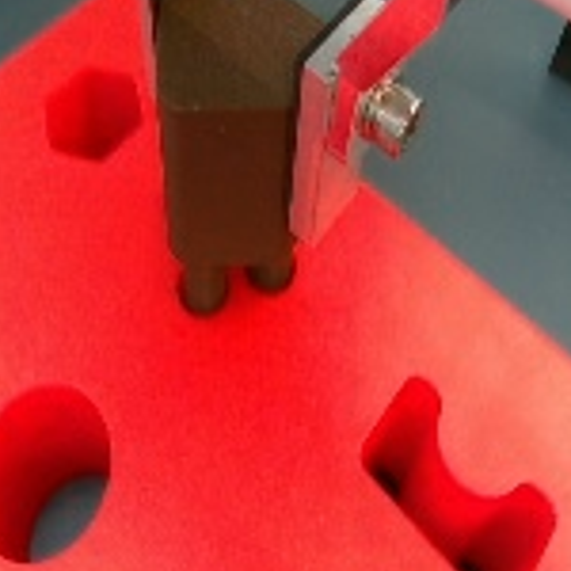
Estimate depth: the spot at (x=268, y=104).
The depth is 0.118 m.
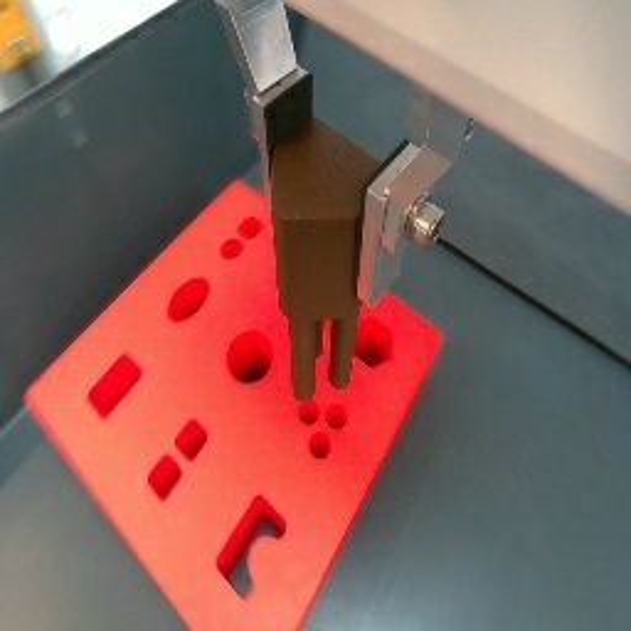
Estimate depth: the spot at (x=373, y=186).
The depth is 0.114 m.
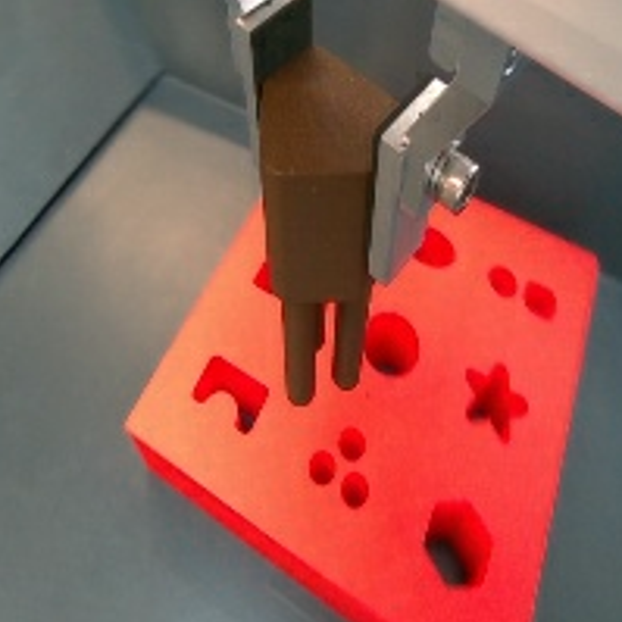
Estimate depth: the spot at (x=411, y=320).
The depth is 0.314 m.
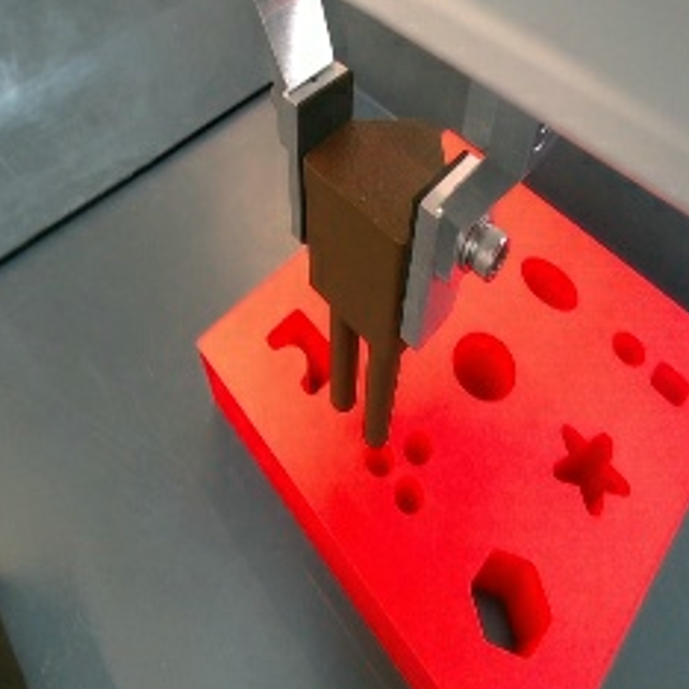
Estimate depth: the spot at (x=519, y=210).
The depth is 0.318 m.
